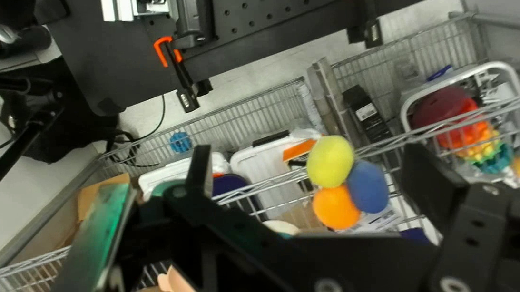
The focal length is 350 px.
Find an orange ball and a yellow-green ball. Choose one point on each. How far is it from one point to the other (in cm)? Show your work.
Orange ball: pixel (336, 211), depth ≈ 54.1 cm
Yellow-green ball: pixel (332, 153), depth ≈ 51.8 cm
Gap across the image ≈ 9.4 cm
Depth gap = 54.1 − 51.8 = 2.3 cm
Total distance = √(gap across the image² + depth gap²) = √(9.4² + 2.3²) = 9.7 cm
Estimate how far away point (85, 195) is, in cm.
116.8
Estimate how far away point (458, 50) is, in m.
1.121
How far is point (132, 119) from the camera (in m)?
1.395
